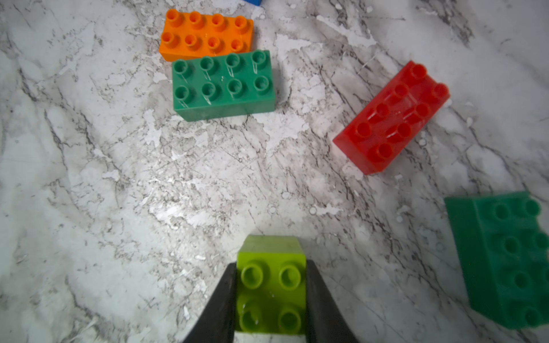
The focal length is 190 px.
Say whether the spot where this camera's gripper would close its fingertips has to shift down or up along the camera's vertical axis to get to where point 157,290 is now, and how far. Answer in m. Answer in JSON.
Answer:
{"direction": "down", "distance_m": 0.020}

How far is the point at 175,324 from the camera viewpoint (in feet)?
0.38

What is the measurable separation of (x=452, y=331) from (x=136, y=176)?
209 millimetres

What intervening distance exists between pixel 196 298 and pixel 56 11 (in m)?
0.22

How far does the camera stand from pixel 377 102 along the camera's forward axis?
10.7 centimetres

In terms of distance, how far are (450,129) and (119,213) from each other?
0.719 feet

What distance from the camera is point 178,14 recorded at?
123mm

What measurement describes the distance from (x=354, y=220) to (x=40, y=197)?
0.670ft

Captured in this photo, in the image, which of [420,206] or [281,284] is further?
[420,206]

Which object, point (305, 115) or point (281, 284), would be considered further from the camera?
point (305, 115)

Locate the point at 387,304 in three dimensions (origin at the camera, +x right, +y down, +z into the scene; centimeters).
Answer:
(7.0, 7.6, 11.2)

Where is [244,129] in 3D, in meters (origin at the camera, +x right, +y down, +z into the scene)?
(-0.016, -0.023, 0.128)

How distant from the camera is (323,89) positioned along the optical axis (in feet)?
0.42

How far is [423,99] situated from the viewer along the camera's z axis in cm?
10.7

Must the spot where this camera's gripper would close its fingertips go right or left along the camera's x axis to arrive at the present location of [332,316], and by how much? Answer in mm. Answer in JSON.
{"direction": "right", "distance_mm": 21}

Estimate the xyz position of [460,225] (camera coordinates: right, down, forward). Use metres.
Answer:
(0.109, 0.031, 0.109)

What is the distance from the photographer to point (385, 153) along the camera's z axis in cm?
10.4

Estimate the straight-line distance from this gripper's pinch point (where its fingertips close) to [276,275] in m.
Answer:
0.01

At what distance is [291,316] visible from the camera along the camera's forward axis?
82 millimetres

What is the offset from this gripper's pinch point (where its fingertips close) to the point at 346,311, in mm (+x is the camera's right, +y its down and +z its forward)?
(45, 29, 18)

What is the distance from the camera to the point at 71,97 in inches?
5.29

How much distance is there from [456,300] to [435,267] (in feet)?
0.07

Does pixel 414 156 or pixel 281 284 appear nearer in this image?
pixel 281 284

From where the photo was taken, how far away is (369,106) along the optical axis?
0.356 feet

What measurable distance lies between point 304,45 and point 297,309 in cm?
14.6
